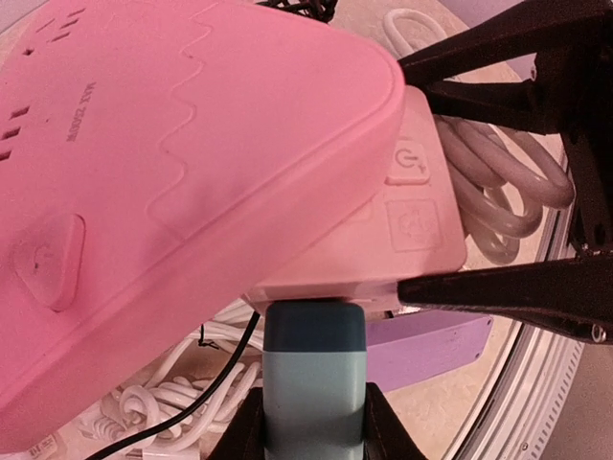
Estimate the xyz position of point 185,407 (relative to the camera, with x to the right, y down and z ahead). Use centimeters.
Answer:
(-7.7, 11.2, 18.4)

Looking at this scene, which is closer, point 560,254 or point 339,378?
point 339,378

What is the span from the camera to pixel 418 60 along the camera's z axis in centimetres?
8.6

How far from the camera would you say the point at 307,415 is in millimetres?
73

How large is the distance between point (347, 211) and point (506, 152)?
0.203 feet

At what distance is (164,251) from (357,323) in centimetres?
5.4

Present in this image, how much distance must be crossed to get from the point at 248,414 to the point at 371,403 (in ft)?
0.102

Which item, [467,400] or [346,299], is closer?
[346,299]

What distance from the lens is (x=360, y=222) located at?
0.249ft

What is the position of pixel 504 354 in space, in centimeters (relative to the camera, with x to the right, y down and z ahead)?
(22.3, 14.0, 32.2)

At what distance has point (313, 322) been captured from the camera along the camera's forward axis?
0.080 meters

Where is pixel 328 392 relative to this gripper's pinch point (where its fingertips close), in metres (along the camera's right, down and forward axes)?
(0.004, -0.012, -0.019)

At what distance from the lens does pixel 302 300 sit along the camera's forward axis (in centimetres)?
8.2

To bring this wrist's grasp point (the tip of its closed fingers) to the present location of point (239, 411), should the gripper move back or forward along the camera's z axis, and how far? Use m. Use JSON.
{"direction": "back", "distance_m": 0.018}

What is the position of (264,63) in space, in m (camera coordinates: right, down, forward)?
(-0.007, -0.028, 0.052)

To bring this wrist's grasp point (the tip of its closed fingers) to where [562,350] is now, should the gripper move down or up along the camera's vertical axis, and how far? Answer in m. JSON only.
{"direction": "down", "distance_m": 0.112}

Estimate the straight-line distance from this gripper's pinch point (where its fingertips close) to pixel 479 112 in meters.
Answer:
0.106

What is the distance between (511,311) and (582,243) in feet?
1.691

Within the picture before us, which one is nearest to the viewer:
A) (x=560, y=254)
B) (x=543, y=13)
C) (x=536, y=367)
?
(x=543, y=13)

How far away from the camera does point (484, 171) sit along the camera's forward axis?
0.096 metres

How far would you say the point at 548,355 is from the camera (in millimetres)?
341

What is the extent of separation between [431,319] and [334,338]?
20.2 cm

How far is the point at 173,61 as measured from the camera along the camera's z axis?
0.171 ft

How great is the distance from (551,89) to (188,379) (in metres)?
0.260

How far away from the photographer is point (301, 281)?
2.86 inches

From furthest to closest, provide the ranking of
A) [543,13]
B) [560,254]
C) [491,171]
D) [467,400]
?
[560,254]
[467,400]
[491,171]
[543,13]
